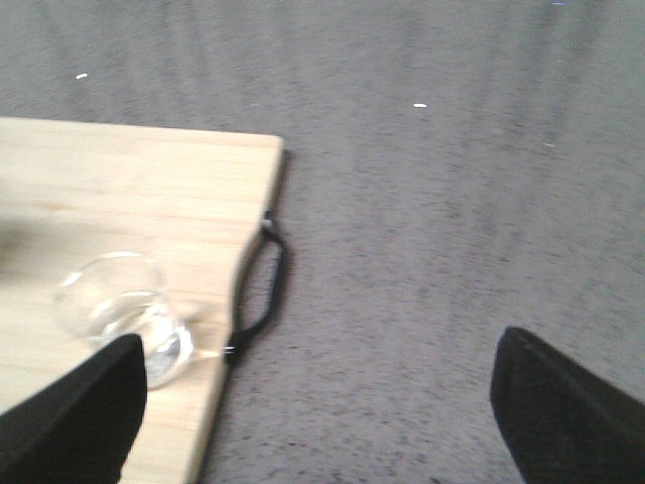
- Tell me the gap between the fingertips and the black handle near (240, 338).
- Distance is 17.5 cm.
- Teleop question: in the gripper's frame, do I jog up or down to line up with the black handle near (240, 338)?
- Go down.
